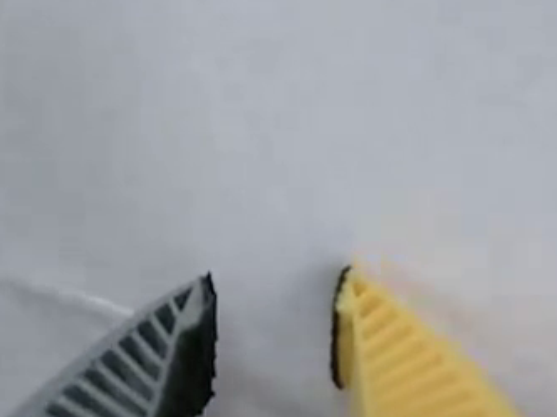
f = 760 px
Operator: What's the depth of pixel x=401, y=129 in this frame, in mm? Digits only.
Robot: 134
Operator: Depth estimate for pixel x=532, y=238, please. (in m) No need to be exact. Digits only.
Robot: 0.13
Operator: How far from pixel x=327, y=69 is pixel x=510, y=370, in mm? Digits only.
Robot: 62
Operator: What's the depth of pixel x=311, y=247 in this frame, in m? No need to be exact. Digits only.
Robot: 0.14
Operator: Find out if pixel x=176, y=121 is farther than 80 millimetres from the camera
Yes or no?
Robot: yes
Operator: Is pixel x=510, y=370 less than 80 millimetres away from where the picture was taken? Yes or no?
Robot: no
